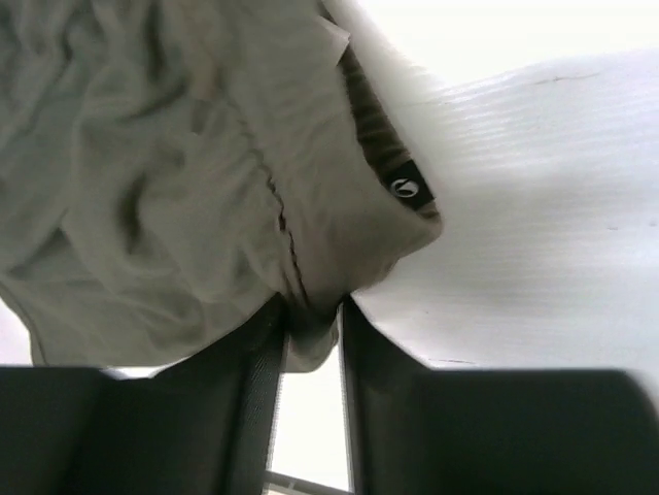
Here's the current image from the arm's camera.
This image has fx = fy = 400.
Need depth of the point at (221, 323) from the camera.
23.8 centimeters

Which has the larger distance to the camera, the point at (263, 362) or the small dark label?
The small dark label

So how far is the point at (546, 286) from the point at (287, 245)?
11.1 centimeters

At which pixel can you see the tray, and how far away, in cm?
This photo doesn't show any tray.

